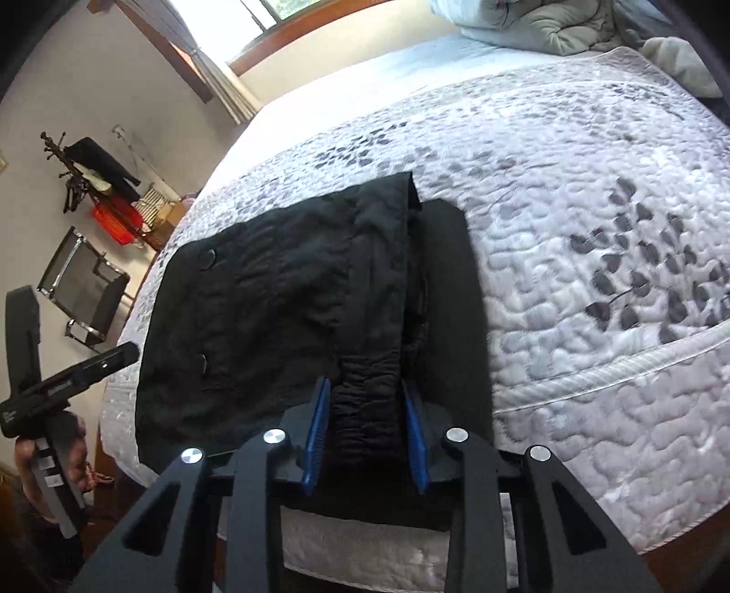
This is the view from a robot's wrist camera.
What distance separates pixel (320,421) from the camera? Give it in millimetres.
86 mm
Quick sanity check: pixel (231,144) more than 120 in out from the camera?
No
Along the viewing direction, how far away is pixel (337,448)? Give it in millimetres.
113 mm
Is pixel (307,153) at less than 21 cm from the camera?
No
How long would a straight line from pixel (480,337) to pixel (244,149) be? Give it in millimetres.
1075 mm
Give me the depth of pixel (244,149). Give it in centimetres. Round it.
86 cm
